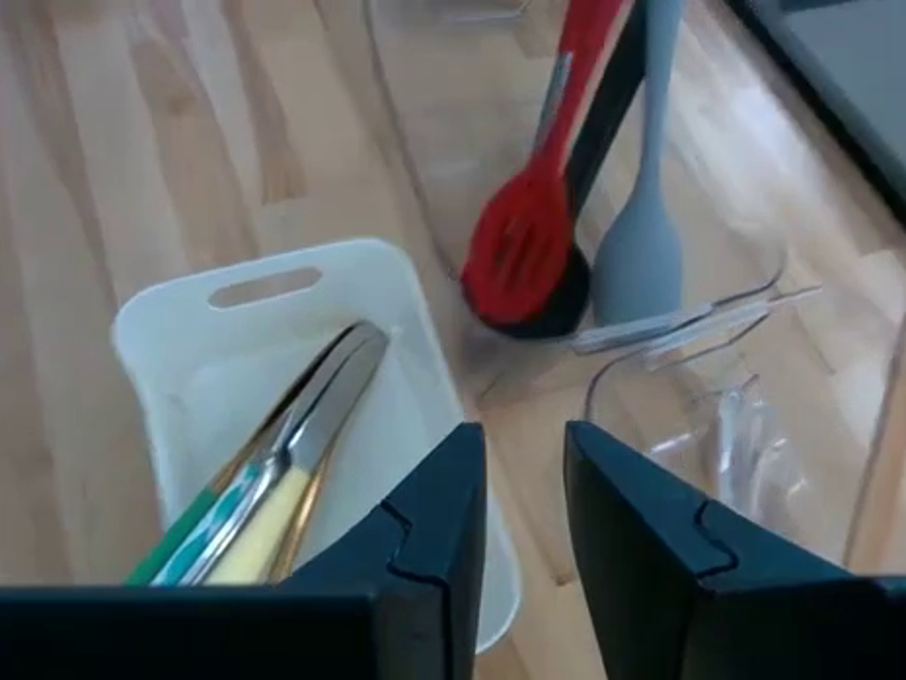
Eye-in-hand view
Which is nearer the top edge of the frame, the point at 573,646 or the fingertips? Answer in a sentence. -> The fingertips are nearer the top of the frame than the point at 573,646.
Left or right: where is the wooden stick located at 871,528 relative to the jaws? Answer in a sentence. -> With respect to the fingers, the wooden stick located at 871,528 is located on the right.
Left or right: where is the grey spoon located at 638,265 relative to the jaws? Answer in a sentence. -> With respect to the fingers, the grey spoon located at 638,265 is located on the right.
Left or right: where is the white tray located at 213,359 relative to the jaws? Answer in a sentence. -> With respect to the fingers, the white tray located at 213,359 is located on the left.
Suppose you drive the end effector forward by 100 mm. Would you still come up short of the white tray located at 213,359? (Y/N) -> Y.
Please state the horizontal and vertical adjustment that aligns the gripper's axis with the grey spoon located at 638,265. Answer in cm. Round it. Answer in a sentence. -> The in-plane displacement from the gripper axis to the grey spoon located at 638,265 amounts to 8 cm right and 3 cm down.
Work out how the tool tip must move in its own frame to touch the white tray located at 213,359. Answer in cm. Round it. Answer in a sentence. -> The hand-frame displacement from the fingertips to the white tray located at 213,359 is 15 cm left, 7 cm down and 22 cm forward.
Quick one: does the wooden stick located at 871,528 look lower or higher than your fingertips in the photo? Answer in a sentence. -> The wooden stick located at 871,528 is lower in the photo.
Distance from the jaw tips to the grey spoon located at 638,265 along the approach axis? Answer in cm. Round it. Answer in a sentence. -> The forward distance from the fingertips along the gripper's pointing direction to the grey spoon located at 638,265 is 28 cm.
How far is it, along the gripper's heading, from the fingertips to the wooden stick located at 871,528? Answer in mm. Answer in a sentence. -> The wooden stick located at 871,528 lies ahead of the gripper tips, along the gripper axis, by 151 mm.
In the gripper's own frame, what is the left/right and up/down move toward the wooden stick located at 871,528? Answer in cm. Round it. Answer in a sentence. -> To line the gripper up with the wooden stick located at 871,528 in its own frame, it should move 17 cm right and 13 cm down.
